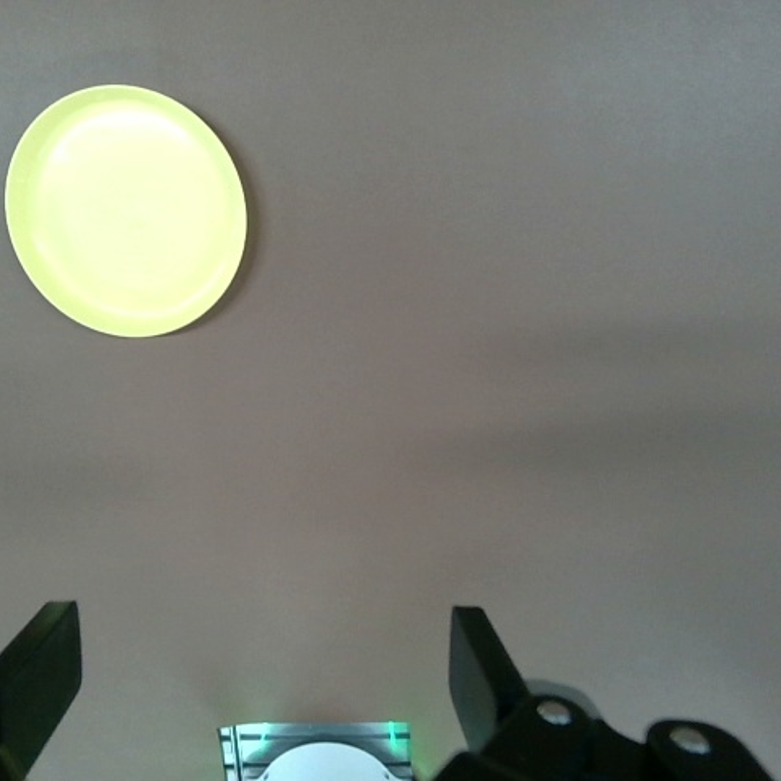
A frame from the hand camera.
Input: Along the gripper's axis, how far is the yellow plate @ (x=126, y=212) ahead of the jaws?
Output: Projected onto the approach axis, the distance from the fingertips to the yellow plate @ (x=126, y=212) comes to 13.8 inches.
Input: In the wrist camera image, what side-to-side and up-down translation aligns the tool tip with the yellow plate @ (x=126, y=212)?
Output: The end effector points straight at the yellow plate @ (x=126, y=212) after shifting 5.2 inches to the left and 6.4 inches up.
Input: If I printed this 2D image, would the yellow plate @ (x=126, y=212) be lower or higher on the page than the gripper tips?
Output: The yellow plate @ (x=126, y=212) is higher in the 2D image.
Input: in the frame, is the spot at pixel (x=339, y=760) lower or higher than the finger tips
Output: In the frame, the spot at pixel (x=339, y=760) appears lower than the finger tips.
